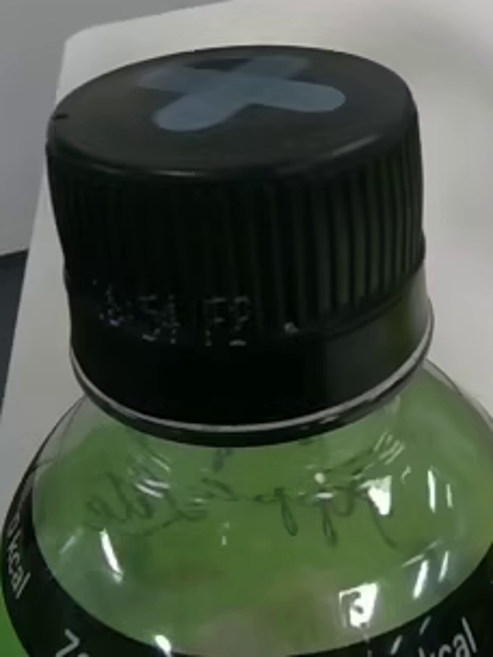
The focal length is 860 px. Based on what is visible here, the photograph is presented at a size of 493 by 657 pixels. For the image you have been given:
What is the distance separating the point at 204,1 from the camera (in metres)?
1.794

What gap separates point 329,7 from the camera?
0.878m

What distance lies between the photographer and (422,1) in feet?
2.788

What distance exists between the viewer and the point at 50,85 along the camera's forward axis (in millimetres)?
1848

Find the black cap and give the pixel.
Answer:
[238, 195]

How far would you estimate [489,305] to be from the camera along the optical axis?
42.4cm
